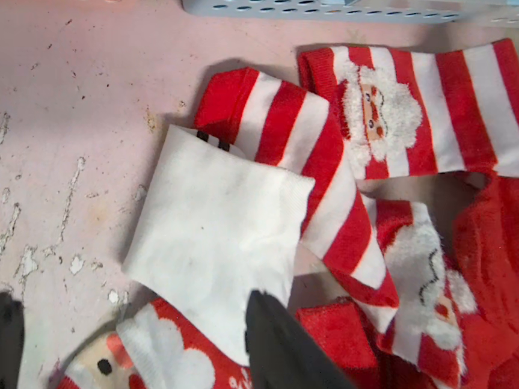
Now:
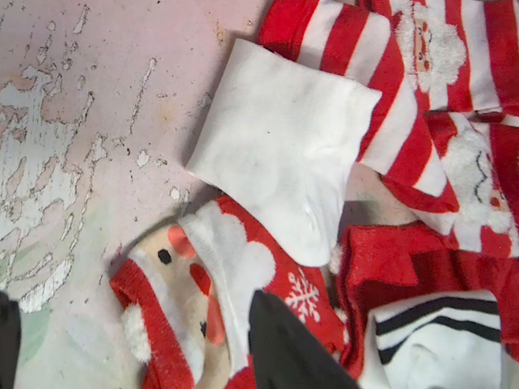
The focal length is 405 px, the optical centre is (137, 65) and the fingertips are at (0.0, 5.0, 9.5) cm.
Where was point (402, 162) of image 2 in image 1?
[339, 248]
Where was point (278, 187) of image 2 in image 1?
[213, 287]
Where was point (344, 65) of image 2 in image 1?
[283, 145]
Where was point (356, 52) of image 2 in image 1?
[294, 132]
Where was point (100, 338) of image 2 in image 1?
out of view
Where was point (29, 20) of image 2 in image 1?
out of view
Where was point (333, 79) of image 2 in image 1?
[264, 169]
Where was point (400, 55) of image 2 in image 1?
[344, 129]
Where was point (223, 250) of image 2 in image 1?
[161, 359]
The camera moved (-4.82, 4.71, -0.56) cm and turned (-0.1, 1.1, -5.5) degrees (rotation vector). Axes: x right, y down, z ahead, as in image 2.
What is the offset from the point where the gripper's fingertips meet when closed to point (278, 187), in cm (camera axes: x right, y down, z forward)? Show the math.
Match in image 1: (213, 287)
Lens distortion: small
Corrected for the turn = (213, 287) rotated by (0.1, -1.1, 5.5) degrees = (183, 291)
Shift in y = 291 − 187 = 104 px
Pixels from centre = 291 − 65 = 226 px
Depth = (focal length × move down − pixels from centre × move ahead) ÷ shift = (405 × 4.71 − 226 × (-0.56)) ÷ 104 = (1907.55 − (-126.56)) ÷ 104 = 2034.11 ÷ 104 = 19.6 cm
Right of the camera ≈ 6.8 cm
Down from the camera ≈ 5.5 cm
Offset = (right, down, depth) − fingertips = (6.8, 5.5, 19.6) − (0.0, 5.0, 9.5) = (6.8, 0.5, 10.1) cm
Between the fingers? no
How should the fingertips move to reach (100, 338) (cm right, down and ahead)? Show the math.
Match in image 1: out of view, so can't triangulate
Depth ≈ 19.9 cm
Right of the camera ≈ -1.8 cm
Down from the camera ≈ 12.5 cm
Offset = (right, down, depth) − fingertips = (-1.8, 12.5, 19.9) − (0.0, 5.0, 9.5) = (-1.8, 7.5, 10.4) cm
Between the fingers? no
